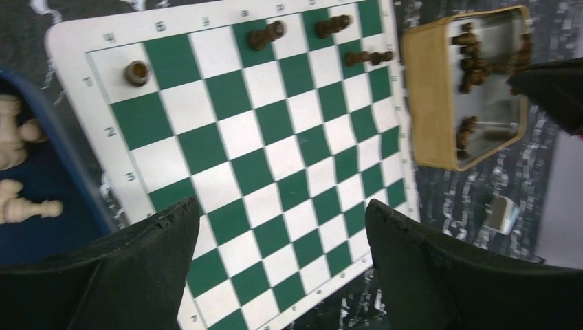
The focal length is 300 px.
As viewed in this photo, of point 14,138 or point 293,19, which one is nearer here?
point 14,138

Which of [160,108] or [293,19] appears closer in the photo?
[160,108]

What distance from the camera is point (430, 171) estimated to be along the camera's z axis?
1.409ft

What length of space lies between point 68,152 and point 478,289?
0.197 meters

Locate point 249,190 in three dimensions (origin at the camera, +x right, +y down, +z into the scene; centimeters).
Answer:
(-3.5, 2.2, 28.6)

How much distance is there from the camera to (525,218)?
631mm

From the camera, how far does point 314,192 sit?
32.6 centimetres

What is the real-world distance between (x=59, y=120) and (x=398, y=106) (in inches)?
13.60

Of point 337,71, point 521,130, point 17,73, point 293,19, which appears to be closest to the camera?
point 17,73

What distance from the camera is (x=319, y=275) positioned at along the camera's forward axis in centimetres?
35.1

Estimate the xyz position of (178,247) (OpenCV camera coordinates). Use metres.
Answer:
(-0.043, 0.032, 0.118)

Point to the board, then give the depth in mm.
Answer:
(276, 158), 295 mm

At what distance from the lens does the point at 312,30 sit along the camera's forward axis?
11.57 inches

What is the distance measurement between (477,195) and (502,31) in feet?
0.856

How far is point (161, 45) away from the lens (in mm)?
229

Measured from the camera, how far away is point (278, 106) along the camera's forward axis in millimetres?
288

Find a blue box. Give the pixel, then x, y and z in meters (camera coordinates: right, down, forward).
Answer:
[47, 168], at (-0.166, 0.001, 0.205)

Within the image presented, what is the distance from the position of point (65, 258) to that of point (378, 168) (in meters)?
0.345

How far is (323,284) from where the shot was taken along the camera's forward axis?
35.6cm
